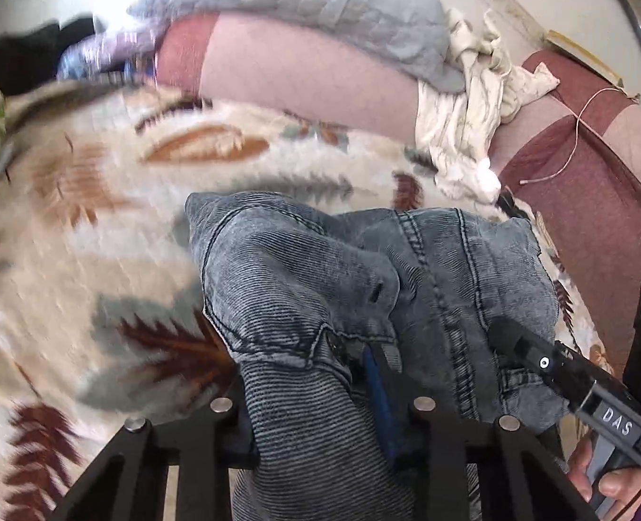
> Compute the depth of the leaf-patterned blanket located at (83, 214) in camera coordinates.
Close to 207 millimetres.
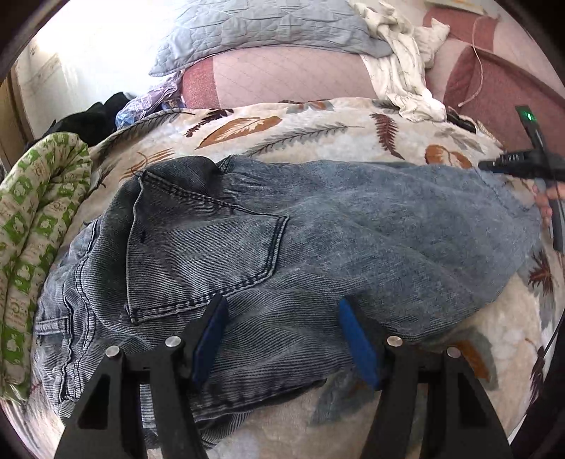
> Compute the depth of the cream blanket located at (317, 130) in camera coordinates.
Close to 337 millimetres.
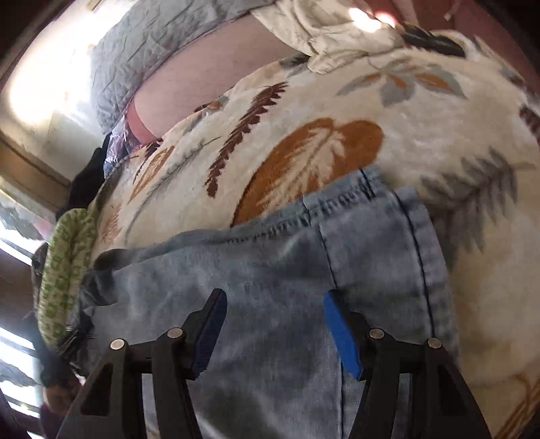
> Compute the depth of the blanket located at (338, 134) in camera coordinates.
Close to 172 millimetres.
